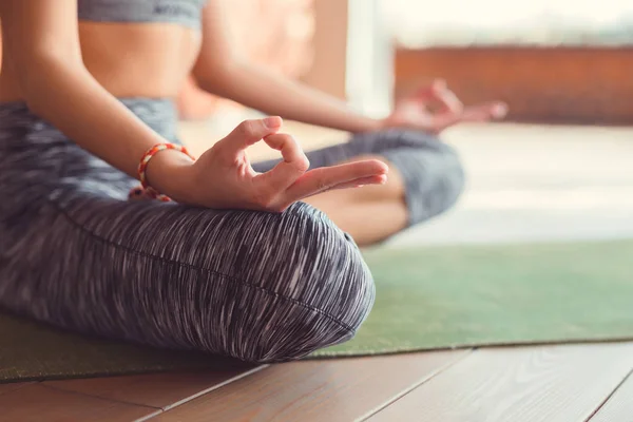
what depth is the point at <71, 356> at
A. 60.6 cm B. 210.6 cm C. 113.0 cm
C
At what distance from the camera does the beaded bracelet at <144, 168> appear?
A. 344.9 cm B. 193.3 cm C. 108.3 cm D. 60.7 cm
C
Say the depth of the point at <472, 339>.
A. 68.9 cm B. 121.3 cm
B
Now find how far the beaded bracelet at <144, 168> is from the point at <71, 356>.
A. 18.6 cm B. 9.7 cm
A
